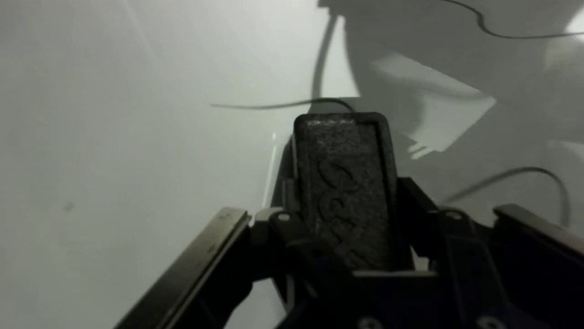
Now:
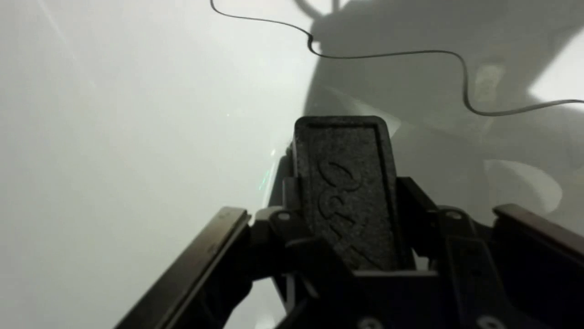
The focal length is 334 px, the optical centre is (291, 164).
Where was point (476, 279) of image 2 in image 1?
on the gripper
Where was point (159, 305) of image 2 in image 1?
on the gripper
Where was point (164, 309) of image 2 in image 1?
on the gripper
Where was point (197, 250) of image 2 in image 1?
on the gripper
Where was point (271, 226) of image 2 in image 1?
on the gripper
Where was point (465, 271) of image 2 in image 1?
on the gripper
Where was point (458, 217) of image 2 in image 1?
on the gripper
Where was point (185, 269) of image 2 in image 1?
on the gripper
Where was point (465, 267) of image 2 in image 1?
on the gripper
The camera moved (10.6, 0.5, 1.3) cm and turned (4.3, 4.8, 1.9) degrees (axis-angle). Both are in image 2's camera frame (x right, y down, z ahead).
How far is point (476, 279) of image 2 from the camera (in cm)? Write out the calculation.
In image 1: it moves with the camera, so can't triangulate
Depth by eye ≈ 8.5 cm
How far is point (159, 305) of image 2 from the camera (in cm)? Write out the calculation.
In image 1: it moves with the camera, so can't triangulate
Depth by eye ≈ 8.2 cm
